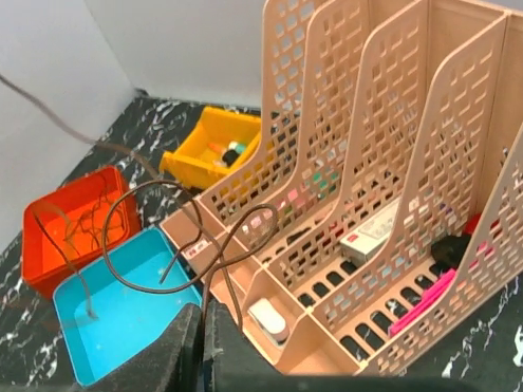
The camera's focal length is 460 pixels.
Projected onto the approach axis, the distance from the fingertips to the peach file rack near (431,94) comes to 0.258 m.
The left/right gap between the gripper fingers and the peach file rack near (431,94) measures 0.180 m to the right.
